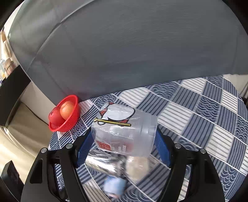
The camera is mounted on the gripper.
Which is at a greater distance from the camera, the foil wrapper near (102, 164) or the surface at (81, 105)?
surface at (81, 105)
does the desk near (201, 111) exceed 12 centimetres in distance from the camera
yes
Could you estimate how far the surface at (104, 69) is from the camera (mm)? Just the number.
274
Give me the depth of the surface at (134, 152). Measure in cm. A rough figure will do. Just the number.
9
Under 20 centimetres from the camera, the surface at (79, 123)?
no
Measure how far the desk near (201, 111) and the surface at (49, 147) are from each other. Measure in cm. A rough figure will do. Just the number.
58
